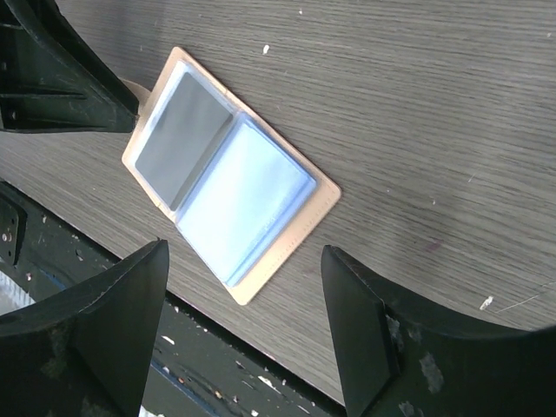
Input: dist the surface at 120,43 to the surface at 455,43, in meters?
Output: It's about 0.246 meters.
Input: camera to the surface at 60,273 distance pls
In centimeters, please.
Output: 36.8 centimeters or so.
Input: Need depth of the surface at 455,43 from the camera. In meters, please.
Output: Maybe 0.185 meters.
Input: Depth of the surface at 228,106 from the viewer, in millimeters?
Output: About 246 millimeters from the camera.
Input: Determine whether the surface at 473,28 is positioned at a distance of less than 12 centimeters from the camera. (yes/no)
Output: No.
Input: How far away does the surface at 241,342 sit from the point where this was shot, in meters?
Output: That's 0.266 meters.
